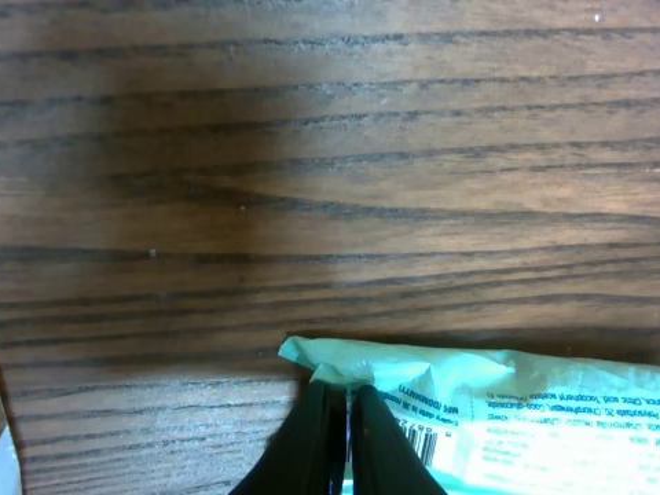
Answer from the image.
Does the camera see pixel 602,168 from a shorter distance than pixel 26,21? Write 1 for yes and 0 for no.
0

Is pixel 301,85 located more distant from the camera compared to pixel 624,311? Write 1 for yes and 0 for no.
0

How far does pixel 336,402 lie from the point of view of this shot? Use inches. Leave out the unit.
3.6

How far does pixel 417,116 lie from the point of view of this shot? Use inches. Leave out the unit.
3.6

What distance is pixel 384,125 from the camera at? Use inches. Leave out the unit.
3.6

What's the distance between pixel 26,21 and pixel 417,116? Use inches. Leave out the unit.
2.8

